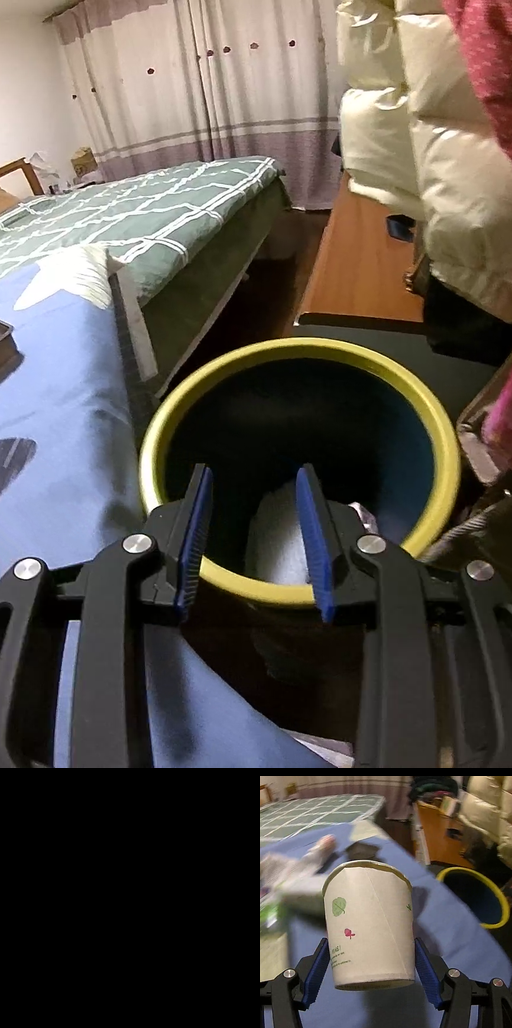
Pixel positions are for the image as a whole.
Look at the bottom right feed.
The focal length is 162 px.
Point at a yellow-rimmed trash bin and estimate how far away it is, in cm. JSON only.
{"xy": [474, 897], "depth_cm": 46.3}
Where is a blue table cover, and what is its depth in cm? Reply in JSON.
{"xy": [344, 1015], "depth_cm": 15.3}
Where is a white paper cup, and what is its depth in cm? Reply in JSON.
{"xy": [369, 923], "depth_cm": 9.7}
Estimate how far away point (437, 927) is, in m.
0.240
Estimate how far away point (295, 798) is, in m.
2.600
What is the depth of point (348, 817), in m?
1.123
